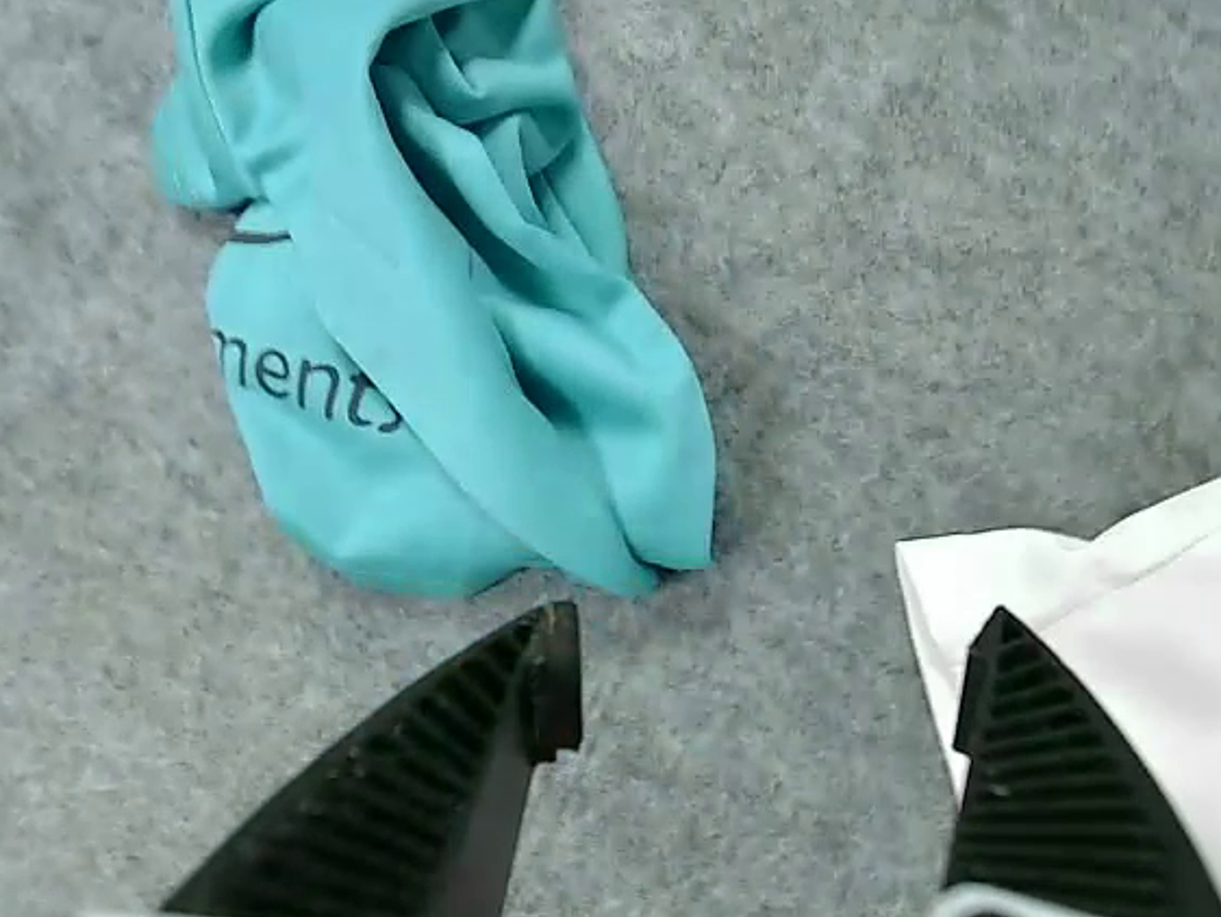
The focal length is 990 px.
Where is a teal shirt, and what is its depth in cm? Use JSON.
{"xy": [448, 290], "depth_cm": 24.6}
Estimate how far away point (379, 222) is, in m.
0.25
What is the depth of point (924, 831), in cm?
26.6
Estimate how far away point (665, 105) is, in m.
0.29
